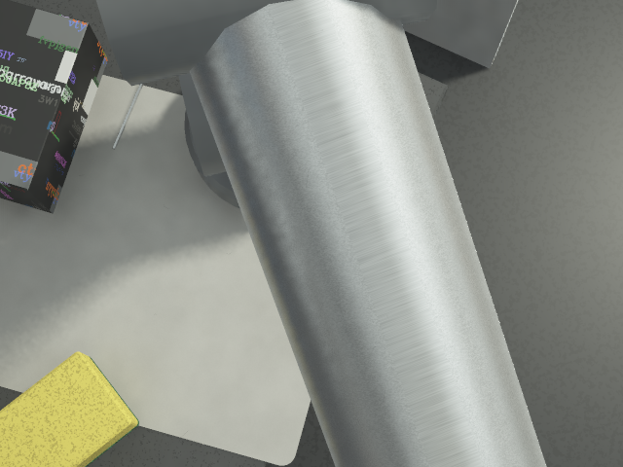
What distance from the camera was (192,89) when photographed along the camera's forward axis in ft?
2.411

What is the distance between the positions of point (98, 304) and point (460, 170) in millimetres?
744

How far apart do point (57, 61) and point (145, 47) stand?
0.476 metres

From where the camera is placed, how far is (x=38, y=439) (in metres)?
0.808

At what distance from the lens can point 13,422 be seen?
0.811 metres

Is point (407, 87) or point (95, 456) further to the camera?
point (95, 456)

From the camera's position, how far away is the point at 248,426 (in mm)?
845

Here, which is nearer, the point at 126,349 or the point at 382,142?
the point at 382,142

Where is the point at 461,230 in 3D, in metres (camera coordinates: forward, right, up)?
(0.402, 0.053, 0.001)

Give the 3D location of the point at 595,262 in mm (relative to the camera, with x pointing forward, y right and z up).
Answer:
(1477, 365, -37)

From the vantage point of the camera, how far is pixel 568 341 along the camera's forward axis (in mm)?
1457

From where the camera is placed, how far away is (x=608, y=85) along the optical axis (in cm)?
152.5

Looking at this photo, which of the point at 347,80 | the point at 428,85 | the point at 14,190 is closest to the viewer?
the point at 347,80

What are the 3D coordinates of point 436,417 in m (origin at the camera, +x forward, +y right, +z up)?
(0.394, 0.043, -0.063)

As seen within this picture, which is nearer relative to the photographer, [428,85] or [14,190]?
[14,190]

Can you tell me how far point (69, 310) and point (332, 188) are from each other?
1.735 ft

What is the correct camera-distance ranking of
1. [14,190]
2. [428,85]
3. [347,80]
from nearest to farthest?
[347,80]
[14,190]
[428,85]

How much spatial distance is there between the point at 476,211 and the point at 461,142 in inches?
3.73

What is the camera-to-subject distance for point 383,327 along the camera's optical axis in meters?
0.386

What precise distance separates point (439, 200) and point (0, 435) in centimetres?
51.7

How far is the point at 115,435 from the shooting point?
31.87 inches

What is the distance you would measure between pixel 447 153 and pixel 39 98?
78.5 cm

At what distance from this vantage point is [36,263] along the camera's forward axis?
872mm
